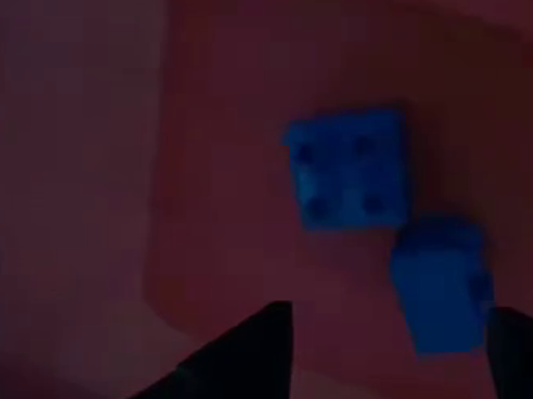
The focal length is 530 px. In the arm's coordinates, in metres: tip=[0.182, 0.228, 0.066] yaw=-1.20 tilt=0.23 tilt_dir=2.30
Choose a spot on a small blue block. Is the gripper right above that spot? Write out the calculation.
Small blue block: pixel (349, 159)
Where the gripper would land: (425, 198)
Error right in the image: about -0.020 m
Error up in the image: about 0.020 m
Image right, in the arm's axes = (cos(yaw), sin(yaw)) = (cos(-1.20), sin(-1.20)) = (0.362, -0.932)
Image up, in the arm's axes = (-sin(yaw), cos(yaw)) = (0.932, 0.362)
Move = error right * image right + error up * image up = -0.020 * (0.362, -0.932) + 0.020 * (0.932, 0.362) = (0.011, 0.026) m
New position = tip + move = (0.182, 0.228) + (0.011, 0.026) = (0.193, 0.254) m
Distance to move = sqrt(0.011^2 + 0.026^2) = 0.028 m
Lined up (within 0.02 m)? 0.028 >= 0.02, so no
